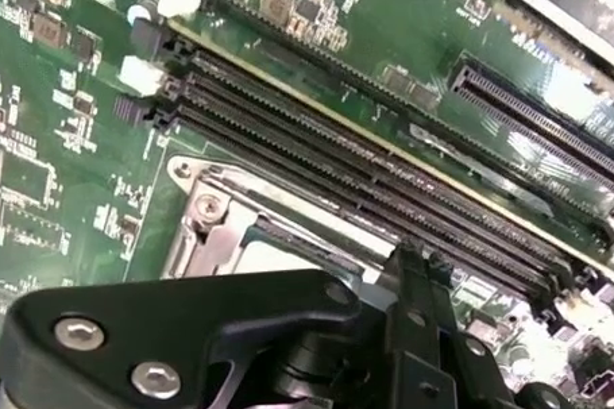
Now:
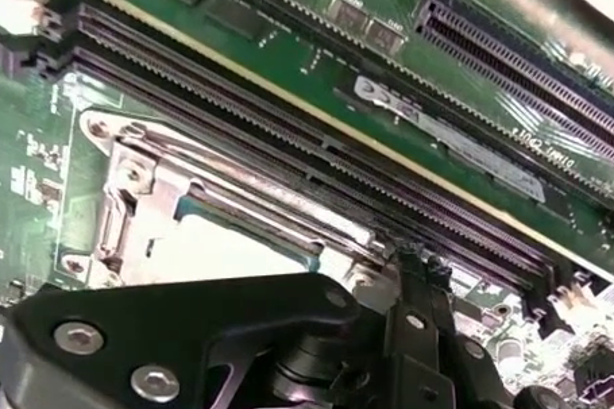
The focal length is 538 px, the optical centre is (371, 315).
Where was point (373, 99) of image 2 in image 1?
[424, 139]
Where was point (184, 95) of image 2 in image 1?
[260, 141]
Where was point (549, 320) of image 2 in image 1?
[556, 320]
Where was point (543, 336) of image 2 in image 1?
[551, 334]
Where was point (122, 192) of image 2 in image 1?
[195, 224]
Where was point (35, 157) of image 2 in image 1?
[121, 196]
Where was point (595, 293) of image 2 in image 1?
[593, 292]
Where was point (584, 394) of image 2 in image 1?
[584, 390]
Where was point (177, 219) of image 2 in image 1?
[242, 246]
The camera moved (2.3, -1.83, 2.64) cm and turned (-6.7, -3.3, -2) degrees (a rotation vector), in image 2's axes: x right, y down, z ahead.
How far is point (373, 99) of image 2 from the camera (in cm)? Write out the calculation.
Match in image 1: (424, 139)
Lens distortion: small
Without the rotation = (424, 139) rotated by (6.7, 3.3, 2) degrees = (466, 67)
Disparity in x = 466 - 373 = 93 px
Pixels from centre = 466 - 371 = 95 px
Depth = (focal length * move right - pixels from centre * move ahead) / disparity = (538 * 2.3 - 95 * 2.64) / 93 = (1237.4 - 250.8) / 93 = 986.6 / 93 = 10.6 cm
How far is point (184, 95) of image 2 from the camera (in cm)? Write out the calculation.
Match in image 1: (260, 141)
Lens distortion: small
Without the rotation = (260, 141) rotated by (6.7, 3.3, 2) degrees = (295, 67)
Disparity in x = 295 - 184 = 111 px
Pixels from centre = 295 - 371 = -76 px
Depth = (focal length * move right - pixels from centre * move ahead) / disparity = (538 * 2.3 - (-76) * 2.64) / 111 = (1237.4 - (-200.64)) / 111 = 1438.04 / 111 = 13.0 cm
